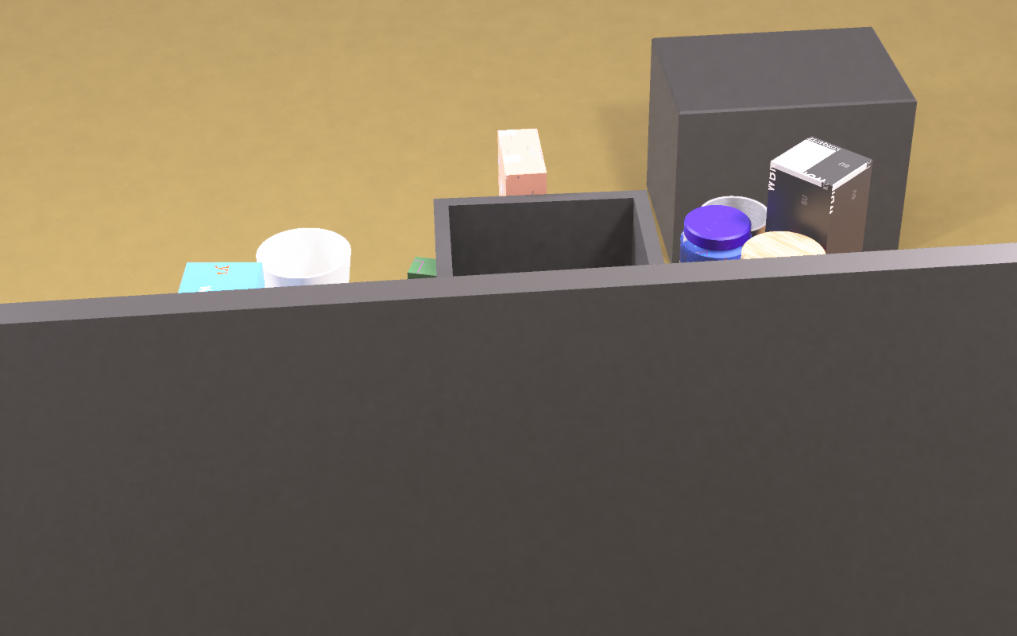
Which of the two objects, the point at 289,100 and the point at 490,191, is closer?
the point at 490,191

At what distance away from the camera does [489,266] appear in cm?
169.9

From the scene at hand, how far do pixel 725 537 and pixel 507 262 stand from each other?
2.138 ft

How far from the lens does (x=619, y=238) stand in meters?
1.689

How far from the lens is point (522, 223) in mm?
1674

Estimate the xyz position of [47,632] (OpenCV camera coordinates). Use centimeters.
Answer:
(-27.9, 19.0, 108.1)

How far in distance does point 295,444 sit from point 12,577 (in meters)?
0.193

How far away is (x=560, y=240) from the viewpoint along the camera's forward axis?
1.687m

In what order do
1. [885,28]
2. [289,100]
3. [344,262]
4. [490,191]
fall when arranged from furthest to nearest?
[885,28] > [289,100] > [490,191] > [344,262]

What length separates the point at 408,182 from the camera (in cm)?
360.3

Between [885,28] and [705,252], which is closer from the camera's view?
[705,252]

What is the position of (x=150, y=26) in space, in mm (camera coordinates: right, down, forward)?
(-846, -688, 4226)

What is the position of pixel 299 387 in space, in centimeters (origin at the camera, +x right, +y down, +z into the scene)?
(-11.6, 3.9, 99.5)

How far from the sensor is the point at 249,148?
3729 mm

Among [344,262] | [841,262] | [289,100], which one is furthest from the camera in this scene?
[289,100]

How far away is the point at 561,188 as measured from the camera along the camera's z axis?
3.577 metres

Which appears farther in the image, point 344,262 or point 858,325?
point 344,262

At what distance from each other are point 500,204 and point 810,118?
1622 millimetres

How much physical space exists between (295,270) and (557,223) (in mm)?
269

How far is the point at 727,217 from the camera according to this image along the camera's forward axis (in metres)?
1.722

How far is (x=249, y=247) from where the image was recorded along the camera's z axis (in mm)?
3406

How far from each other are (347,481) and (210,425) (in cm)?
8.7

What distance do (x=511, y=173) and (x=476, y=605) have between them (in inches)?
25.37
